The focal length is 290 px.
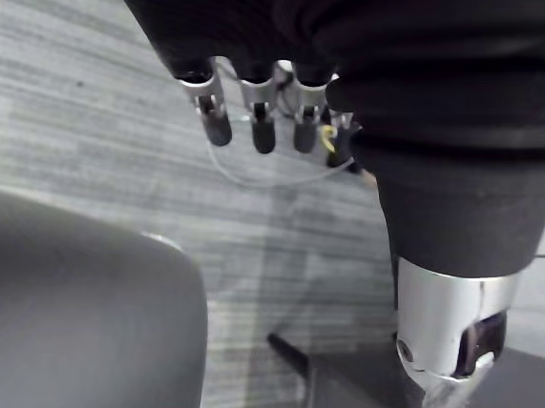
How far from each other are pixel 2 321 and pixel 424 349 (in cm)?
12.6

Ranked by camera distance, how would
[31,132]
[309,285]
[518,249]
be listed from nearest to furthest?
[518,249], [31,132], [309,285]

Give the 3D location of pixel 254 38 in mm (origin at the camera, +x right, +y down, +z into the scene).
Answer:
(-4, -39, 70)

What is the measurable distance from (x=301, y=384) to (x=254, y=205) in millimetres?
442

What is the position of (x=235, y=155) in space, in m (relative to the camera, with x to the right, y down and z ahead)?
(-0.084, -0.112, 0.676)

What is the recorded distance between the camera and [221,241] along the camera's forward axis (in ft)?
2.099

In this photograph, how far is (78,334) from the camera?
0.098 metres

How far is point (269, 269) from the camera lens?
677mm

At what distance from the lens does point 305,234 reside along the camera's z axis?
0.727 metres

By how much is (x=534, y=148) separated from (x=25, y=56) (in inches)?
28.83

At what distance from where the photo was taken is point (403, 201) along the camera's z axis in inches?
2.44

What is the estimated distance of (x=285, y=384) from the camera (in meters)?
0.660

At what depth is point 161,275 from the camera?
0.094 m

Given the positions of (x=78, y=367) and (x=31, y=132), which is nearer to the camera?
(x=78, y=367)

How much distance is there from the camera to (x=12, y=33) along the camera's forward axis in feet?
1.751

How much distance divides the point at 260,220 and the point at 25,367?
594 mm

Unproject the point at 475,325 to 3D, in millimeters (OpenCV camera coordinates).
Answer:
(50, 30, 67)

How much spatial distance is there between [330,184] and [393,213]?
723 millimetres

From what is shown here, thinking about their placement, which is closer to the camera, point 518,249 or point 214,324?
point 518,249

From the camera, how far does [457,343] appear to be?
2.77 inches

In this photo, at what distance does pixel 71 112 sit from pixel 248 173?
35.3 centimetres

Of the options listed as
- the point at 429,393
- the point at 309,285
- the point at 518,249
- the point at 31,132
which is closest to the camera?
the point at 518,249

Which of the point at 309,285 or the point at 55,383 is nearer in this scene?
the point at 55,383
